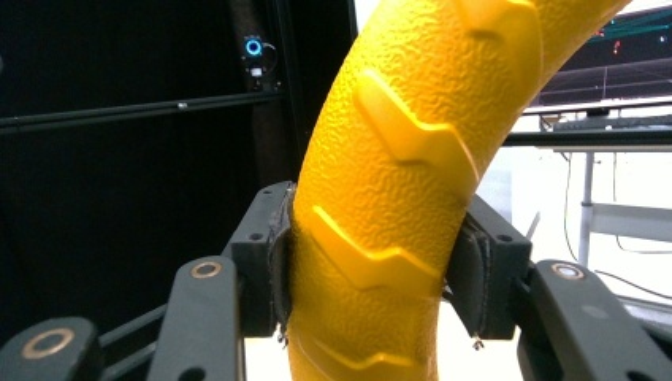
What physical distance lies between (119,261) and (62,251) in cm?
16.9

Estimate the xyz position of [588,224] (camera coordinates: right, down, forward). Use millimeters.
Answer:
(1119, 152, 1510)

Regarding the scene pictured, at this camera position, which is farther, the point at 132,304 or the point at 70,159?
the point at 132,304

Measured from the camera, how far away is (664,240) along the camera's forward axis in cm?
140.5

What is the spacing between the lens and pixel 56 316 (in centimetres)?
108.2

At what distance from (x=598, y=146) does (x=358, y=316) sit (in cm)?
108.7

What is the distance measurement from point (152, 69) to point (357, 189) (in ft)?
4.479

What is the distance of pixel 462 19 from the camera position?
0.060m

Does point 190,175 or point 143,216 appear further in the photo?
point 190,175

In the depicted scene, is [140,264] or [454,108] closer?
[454,108]

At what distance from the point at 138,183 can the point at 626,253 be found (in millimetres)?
2161

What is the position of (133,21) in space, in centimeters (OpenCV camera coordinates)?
(-67.2, -56.2, 114.0)

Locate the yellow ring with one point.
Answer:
[397, 159]

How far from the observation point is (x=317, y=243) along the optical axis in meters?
0.076

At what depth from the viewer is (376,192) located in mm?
70

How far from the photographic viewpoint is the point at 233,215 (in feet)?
5.053

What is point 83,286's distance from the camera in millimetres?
1128

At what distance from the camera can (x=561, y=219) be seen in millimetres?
1989
